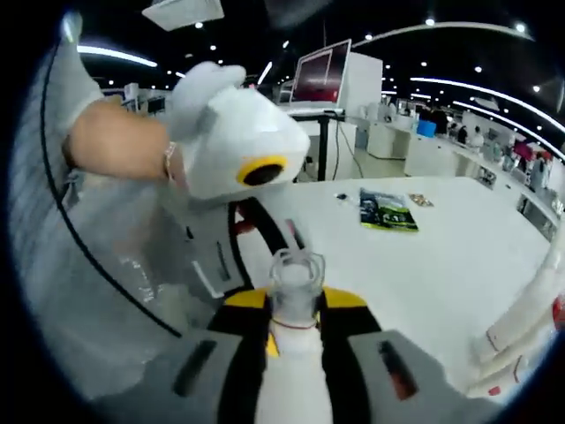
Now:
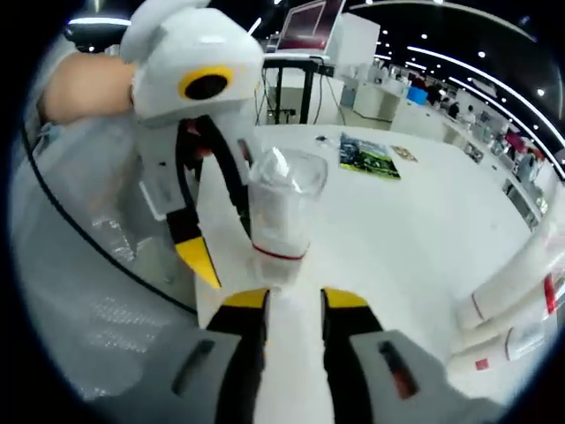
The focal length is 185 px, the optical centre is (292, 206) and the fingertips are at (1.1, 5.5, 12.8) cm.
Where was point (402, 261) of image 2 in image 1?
[422, 311]
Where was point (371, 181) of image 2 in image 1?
[391, 238]
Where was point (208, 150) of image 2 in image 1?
[251, 226]
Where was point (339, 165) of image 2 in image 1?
[360, 224]
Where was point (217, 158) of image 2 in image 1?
[263, 234]
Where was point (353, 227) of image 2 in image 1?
[376, 287]
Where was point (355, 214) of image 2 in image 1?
[377, 274]
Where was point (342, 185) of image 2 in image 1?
[363, 245]
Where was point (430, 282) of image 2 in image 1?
[448, 324]
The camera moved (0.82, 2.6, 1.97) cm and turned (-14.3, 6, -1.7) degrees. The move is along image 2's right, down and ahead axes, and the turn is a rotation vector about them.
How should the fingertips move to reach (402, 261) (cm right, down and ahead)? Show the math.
Same point in image 1: (422, 311)
Lens distortion: too large to triangulate
Depth by eye ≈ 17.9 cm
Right of the camera ≈ 12.5 cm
Down from the camera ≈ 6.2 cm
Offset = (right, down, depth) - fingertips = (12.5, 6.2, 17.9) - (1.1, 5.5, 12.8) = (11.4, 0.7, 5.1) cm
Between the fingers? no
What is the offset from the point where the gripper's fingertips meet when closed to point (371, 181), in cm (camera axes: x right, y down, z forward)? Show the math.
Same point in image 1: (391, 238)
Lens distortion: too large to triangulate
Depth by eye ≈ 28.1 cm
Right of the camera ≈ 12.8 cm
Down from the camera ≈ -4.1 cm
Offset = (right, down, depth) - fingertips = (12.8, -4.1, 28.1) - (1.1, 5.5, 12.8) = (11.7, -9.6, 15.3) cm
Between the fingers? no
